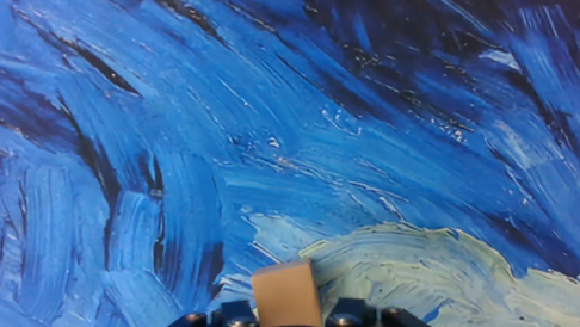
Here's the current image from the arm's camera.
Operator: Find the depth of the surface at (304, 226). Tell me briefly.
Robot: Depth: 0.280 m.
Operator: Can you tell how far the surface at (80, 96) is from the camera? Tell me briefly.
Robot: Looks like 0.288 m.
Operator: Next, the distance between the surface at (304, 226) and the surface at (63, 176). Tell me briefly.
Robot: My estimate is 0.129 m.
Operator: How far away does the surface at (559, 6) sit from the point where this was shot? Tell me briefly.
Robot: It's about 0.280 m away.
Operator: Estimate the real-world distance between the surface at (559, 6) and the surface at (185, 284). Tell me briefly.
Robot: Estimated: 0.243 m.
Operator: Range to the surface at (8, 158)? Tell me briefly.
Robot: 0.288 m or so.
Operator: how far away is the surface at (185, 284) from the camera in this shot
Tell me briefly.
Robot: 0.281 m.
